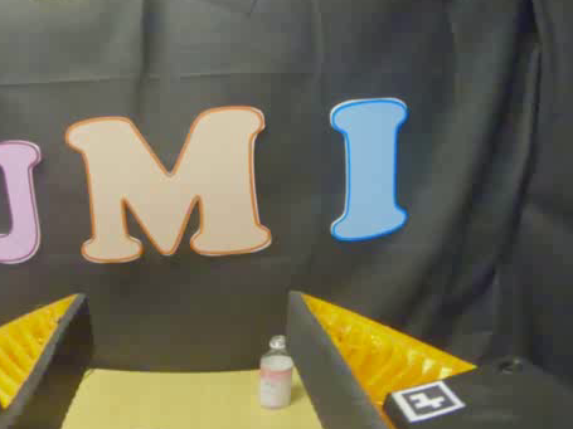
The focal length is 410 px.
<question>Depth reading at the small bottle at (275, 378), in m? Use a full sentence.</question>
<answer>The small bottle at (275, 378) appears at a camera distance of 0.716 m.</answer>
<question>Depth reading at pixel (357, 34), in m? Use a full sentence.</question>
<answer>Pixel (357, 34) appears at a camera distance of 0.809 m.</answer>
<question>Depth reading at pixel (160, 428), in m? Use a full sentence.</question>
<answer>Pixel (160, 428) appears at a camera distance of 0.645 m.</answer>
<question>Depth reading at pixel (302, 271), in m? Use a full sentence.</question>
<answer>Pixel (302, 271) appears at a camera distance of 0.855 m.</answer>
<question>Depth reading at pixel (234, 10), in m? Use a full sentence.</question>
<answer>Pixel (234, 10) appears at a camera distance of 0.750 m.</answer>
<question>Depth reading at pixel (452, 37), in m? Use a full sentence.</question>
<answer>Pixel (452, 37) appears at a camera distance of 0.852 m.</answer>
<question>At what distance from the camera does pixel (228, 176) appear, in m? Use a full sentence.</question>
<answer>The depth at pixel (228, 176) is 0.786 m.</answer>
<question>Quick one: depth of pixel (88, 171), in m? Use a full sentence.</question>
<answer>The camera's distance to pixel (88, 171) comes out to 0.725 m.</answer>
